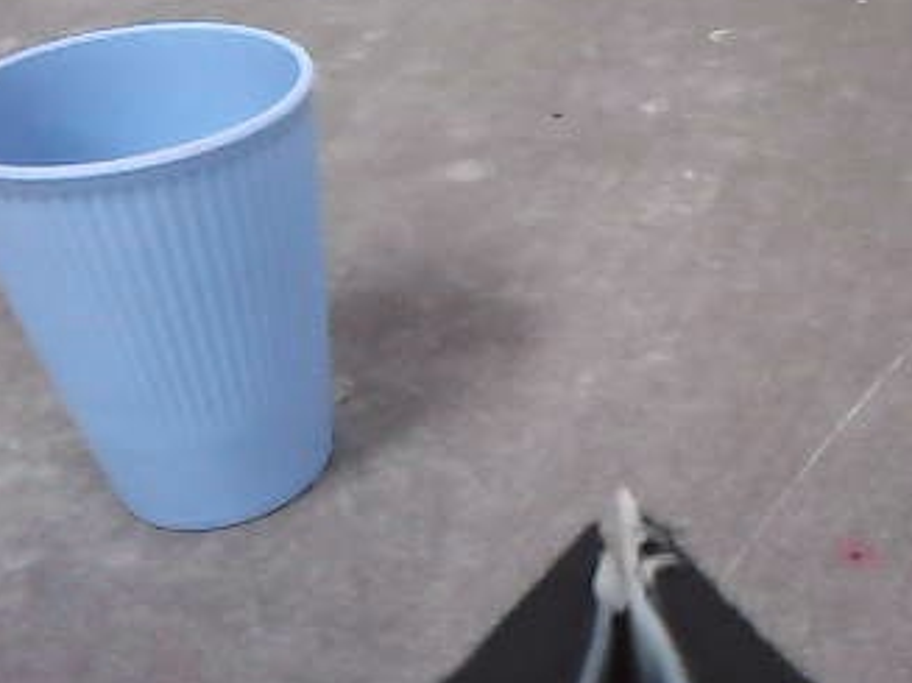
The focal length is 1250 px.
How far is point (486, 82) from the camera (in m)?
0.545
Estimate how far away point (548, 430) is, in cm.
34.3
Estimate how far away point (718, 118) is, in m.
0.503
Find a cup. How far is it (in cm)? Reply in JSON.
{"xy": [129, 168], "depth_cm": 24.8}
